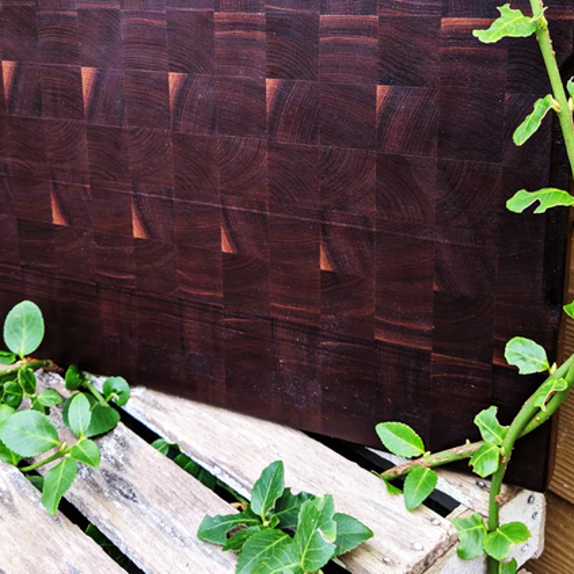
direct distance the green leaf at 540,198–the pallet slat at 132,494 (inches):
11.4
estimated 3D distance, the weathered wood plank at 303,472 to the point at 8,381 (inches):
7.8
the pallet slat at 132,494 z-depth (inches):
29.4
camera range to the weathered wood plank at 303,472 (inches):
29.7
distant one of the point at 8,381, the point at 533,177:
point at 8,381
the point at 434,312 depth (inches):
28.8
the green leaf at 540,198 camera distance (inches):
26.0
